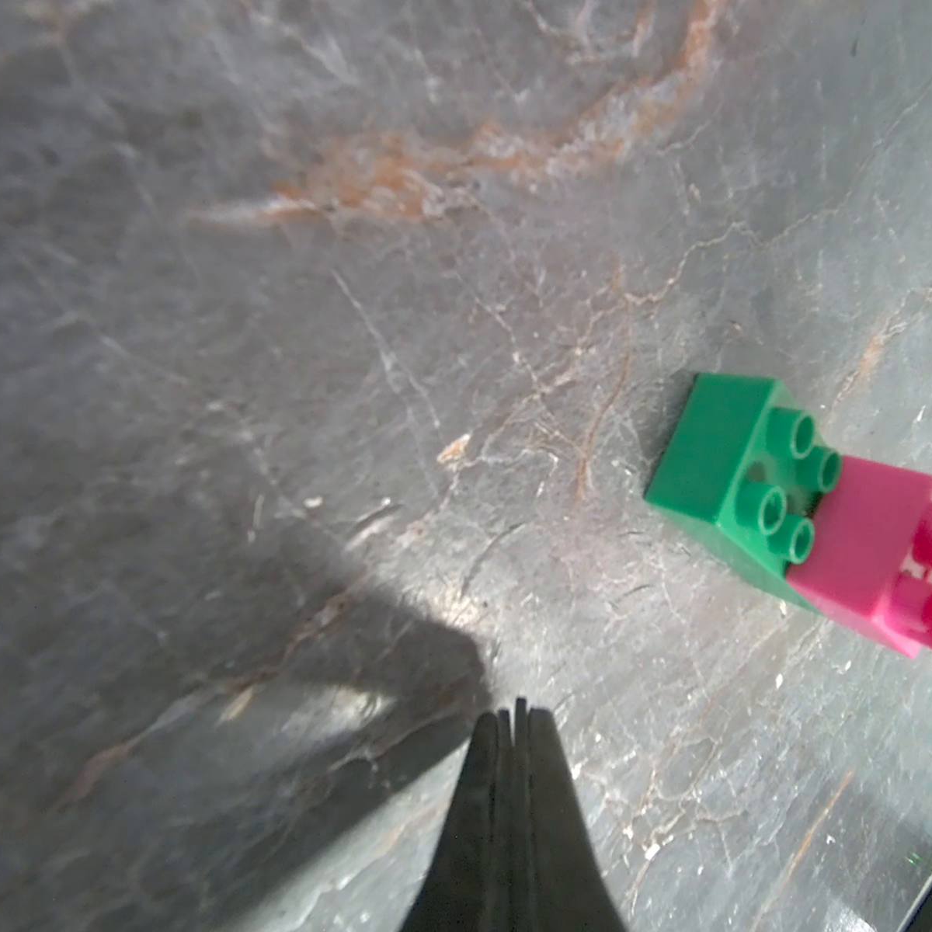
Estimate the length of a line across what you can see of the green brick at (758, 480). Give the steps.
Actual span ≈ 3.5 cm
Opposite edges: (670, 442), (814, 505)
Span in pixels = √((814 - 670)² + (505 - 442)²) = 157 px
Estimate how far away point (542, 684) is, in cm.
10.9
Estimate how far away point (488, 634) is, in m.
0.098
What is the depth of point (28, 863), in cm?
6.4
